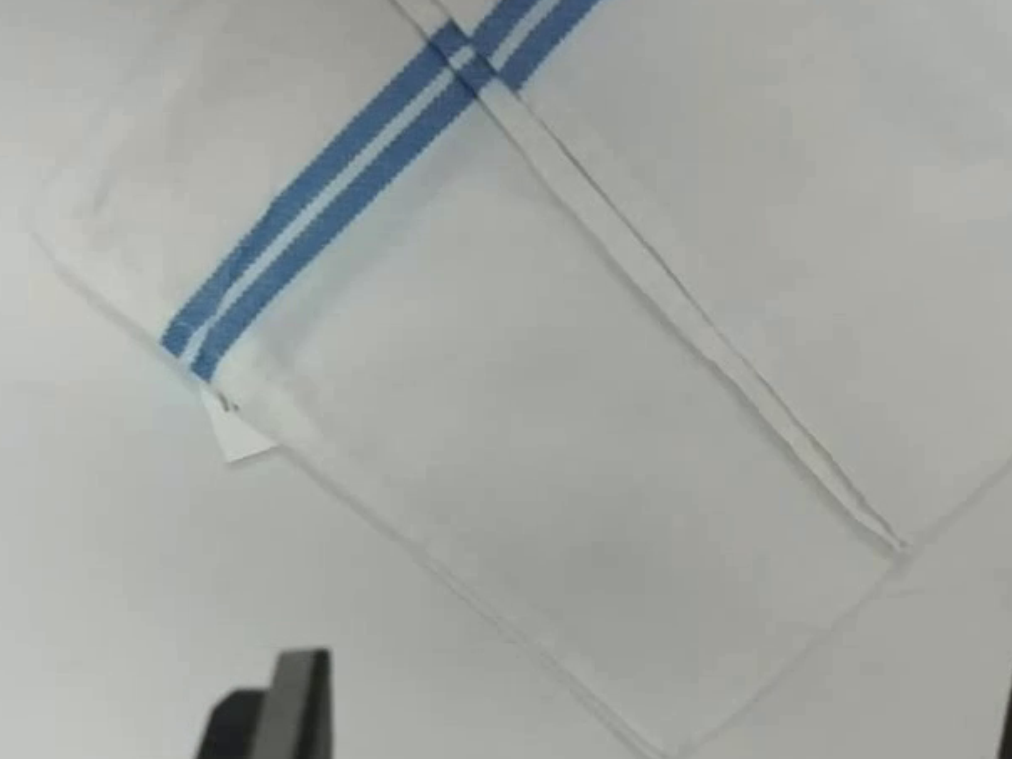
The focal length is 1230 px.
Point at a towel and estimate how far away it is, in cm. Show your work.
Location: (300, 213)
Edges: (144, 62), (826, 627)
Apparent size = √((826 - 144)² + (627 - 62)²) = 886 px
Physical size ≈ 34.0 cm
Distance = focal length × physical size / apparent size = 1230 × 34.0 / 886 = 47.2 cm
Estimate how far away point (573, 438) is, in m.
0.472
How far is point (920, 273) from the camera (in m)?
0.456
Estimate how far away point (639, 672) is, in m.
0.514
